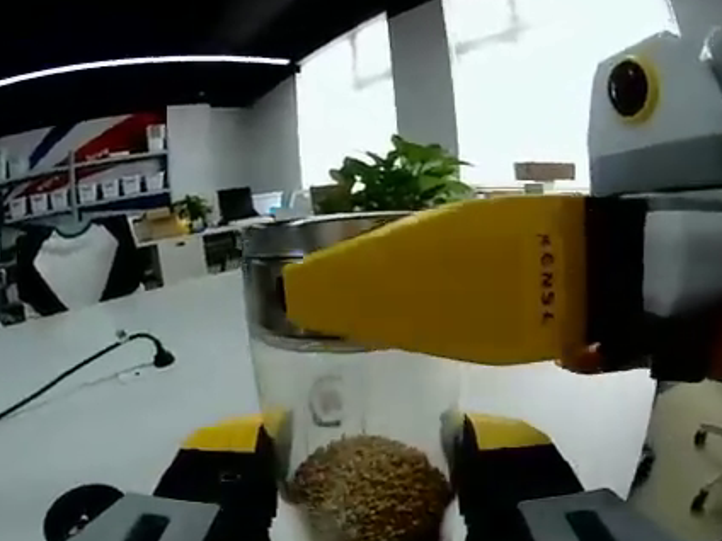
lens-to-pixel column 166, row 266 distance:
2.6 m.
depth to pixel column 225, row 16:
2.7 m.
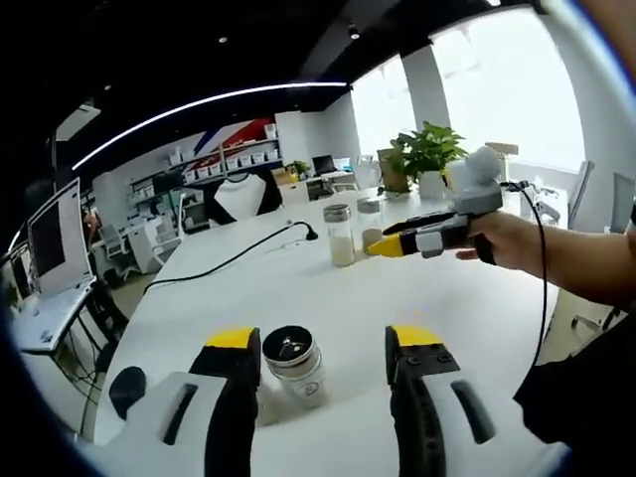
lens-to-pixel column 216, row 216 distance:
1.1 m.
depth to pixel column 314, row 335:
0.3 m.
